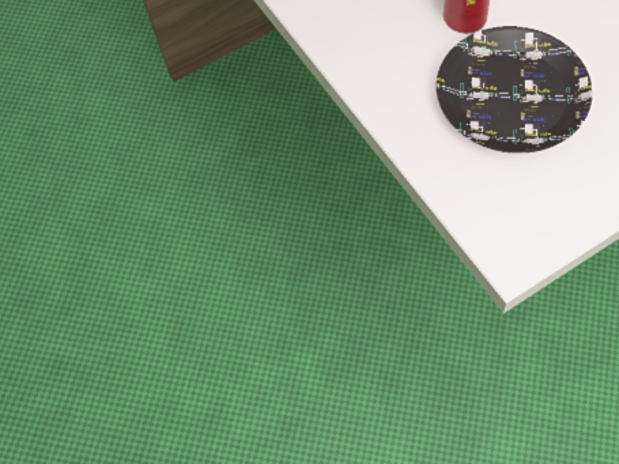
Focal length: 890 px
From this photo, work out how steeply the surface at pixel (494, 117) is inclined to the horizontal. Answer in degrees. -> 0
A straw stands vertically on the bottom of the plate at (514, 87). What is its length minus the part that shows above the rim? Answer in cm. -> 1.2
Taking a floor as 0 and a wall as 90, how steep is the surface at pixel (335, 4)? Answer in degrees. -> 0
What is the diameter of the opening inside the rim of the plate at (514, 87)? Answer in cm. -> 16.9
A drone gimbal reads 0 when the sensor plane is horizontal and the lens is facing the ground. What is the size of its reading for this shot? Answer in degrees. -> 29
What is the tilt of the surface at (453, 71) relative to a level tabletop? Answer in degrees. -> 26
